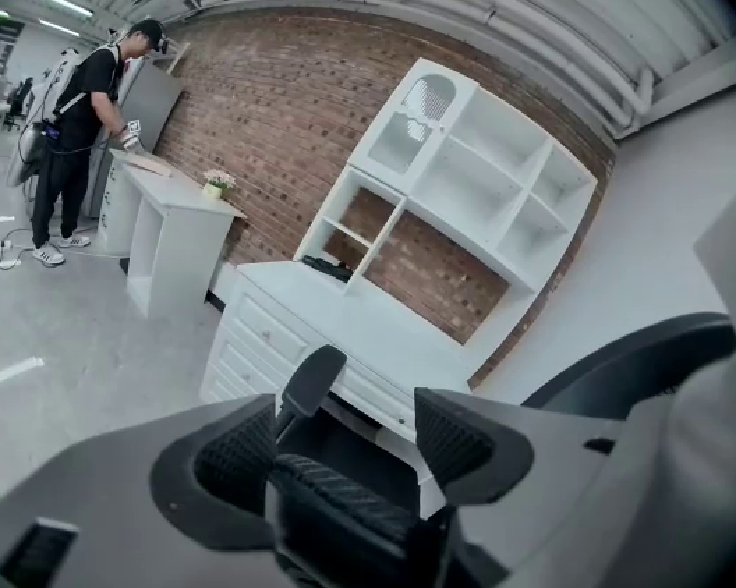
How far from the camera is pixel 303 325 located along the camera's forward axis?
0.583 metres

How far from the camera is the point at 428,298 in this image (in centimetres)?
115.9

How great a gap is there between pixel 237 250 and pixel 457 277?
139.7 cm

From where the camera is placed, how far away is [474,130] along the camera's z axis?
85.4 cm

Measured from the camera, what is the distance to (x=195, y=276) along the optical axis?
1056mm

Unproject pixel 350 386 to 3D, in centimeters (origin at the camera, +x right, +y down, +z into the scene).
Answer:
(-4.8, 27.5, 59.7)

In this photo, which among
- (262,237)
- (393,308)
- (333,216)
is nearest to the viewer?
(333,216)

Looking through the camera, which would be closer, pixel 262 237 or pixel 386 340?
pixel 386 340

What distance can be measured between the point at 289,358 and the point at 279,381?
0.105 metres

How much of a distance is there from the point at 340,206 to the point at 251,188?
0.700m

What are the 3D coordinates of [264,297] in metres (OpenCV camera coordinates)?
(-0.310, 0.012, 0.585)

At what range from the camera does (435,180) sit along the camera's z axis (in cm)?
94.2

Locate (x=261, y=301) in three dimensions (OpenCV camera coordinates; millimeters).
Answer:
(-322, 25, 590)

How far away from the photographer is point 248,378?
2.175ft

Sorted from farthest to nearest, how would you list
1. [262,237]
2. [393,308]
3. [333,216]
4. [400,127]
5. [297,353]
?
1. [262,237]
2. [393,308]
3. [333,216]
4. [400,127]
5. [297,353]

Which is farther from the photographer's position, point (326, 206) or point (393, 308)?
point (393, 308)

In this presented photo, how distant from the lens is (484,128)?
83.7cm

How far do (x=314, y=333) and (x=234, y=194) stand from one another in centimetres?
124.2

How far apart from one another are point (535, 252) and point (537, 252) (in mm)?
11

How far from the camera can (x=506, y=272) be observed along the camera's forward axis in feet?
2.833

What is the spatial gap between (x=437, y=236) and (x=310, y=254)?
666 mm

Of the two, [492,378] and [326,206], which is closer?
[326,206]

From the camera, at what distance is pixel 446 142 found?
74.6 cm
